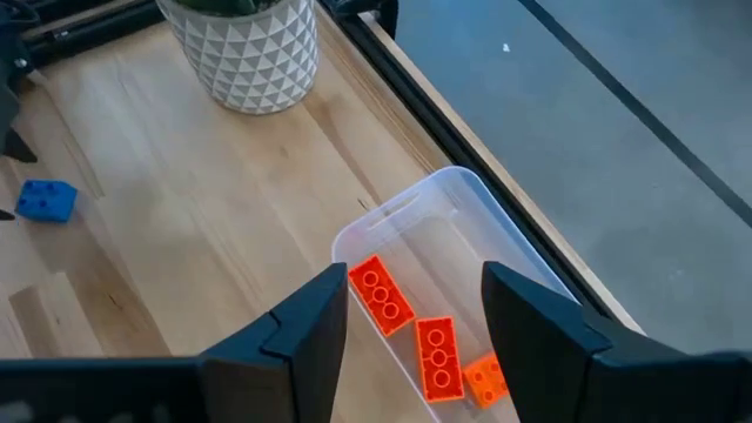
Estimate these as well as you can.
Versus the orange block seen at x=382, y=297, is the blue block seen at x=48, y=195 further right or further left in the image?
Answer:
left
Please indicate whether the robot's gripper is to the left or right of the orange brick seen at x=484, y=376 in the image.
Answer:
left
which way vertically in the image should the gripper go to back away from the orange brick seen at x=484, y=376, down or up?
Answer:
up
